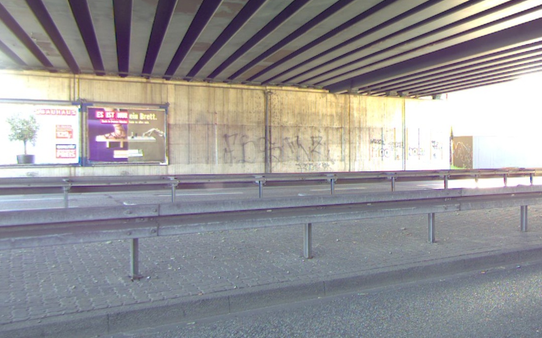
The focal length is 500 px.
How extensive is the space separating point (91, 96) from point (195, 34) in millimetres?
9208

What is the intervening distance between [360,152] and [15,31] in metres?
19.0

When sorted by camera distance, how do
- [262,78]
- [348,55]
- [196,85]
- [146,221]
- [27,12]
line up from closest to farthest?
[146,221]
[27,12]
[348,55]
[196,85]
[262,78]

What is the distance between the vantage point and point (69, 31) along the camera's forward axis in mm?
17034

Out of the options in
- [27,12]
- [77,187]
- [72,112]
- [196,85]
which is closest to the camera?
[77,187]

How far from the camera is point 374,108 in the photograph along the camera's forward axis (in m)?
30.7

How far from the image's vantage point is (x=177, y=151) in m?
25.8

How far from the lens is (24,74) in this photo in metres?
22.9

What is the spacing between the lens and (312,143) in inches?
1142

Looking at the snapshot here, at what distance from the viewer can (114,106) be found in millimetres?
24381

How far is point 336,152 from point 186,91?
31.3ft

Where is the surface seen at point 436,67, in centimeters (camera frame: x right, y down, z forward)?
(808, -478, 2333)

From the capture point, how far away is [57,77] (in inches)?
923

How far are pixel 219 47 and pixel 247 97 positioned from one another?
7953 millimetres

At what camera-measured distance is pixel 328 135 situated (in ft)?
96.4

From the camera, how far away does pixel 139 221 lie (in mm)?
4781

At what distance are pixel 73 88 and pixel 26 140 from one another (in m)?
2.94

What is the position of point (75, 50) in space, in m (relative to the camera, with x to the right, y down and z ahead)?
(-7.53, -4.48, 20.07)

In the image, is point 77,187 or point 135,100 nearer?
point 77,187

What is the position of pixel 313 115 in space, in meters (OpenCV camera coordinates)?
(2.54, -3.03, 28.95)

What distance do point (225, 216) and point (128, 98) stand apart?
20.9 m

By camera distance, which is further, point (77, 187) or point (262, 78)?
point (262, 78)

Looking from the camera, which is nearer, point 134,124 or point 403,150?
point 134,124
